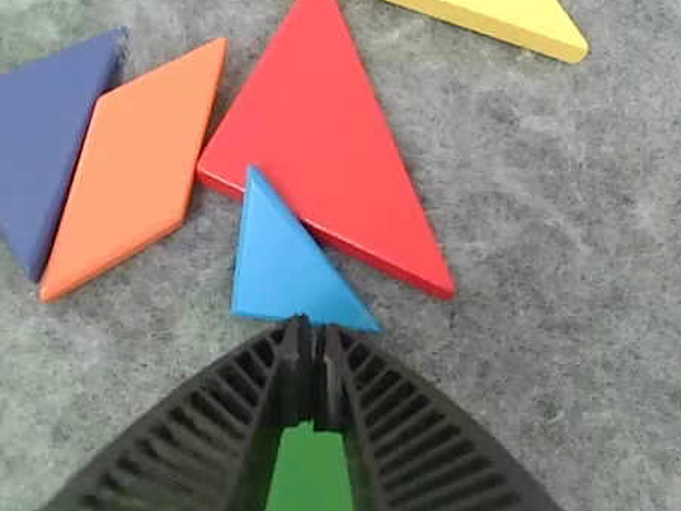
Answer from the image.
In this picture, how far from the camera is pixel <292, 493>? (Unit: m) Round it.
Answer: approx. 0.15 m
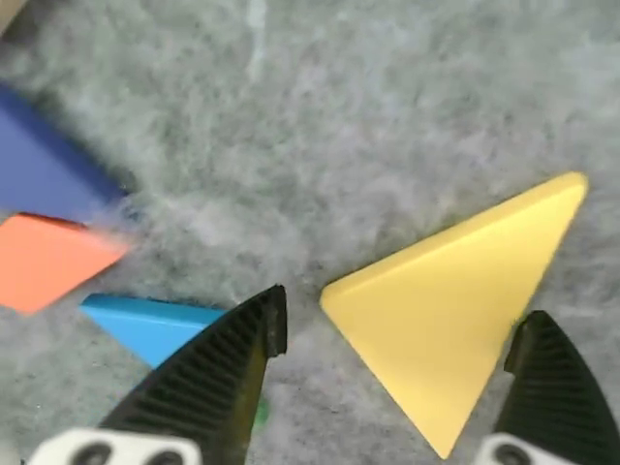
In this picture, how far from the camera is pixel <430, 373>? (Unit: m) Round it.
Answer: approx. 0.13 m
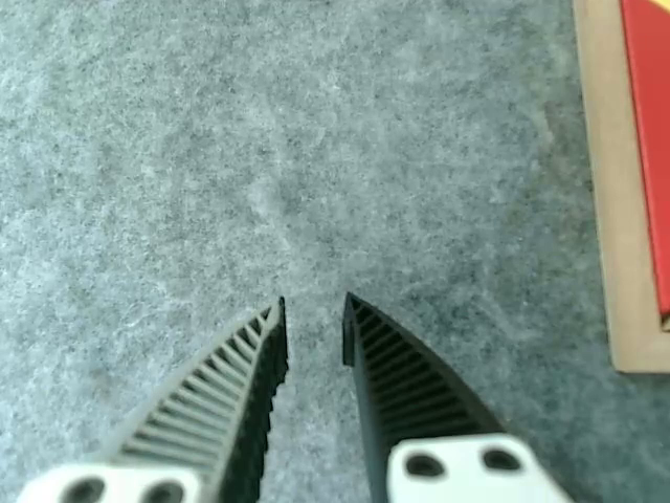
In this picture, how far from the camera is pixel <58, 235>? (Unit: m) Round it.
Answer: approx. 0.20 m
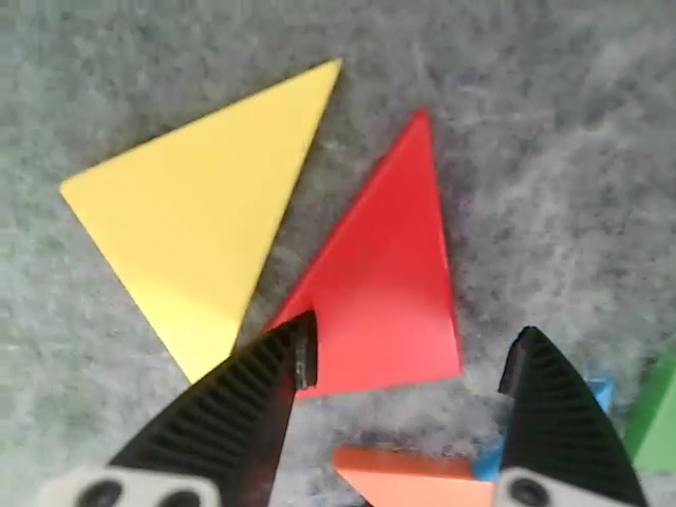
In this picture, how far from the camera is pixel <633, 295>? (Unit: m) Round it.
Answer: approx. 0.12 m
